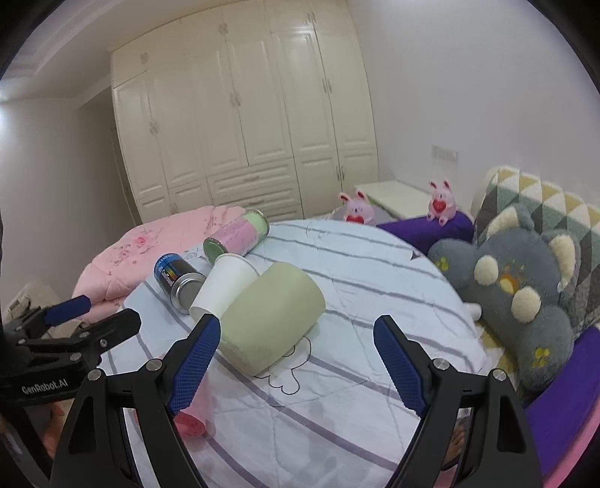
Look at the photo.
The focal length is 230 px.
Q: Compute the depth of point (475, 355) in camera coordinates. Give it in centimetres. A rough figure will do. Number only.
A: 18
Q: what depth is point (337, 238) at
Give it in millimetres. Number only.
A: 429
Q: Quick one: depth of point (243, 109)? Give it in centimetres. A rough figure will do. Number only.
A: 163
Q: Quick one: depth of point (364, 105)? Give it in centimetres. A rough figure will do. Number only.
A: 170
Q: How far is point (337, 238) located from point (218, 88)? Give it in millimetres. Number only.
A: 1894
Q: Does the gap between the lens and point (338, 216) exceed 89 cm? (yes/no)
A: yes
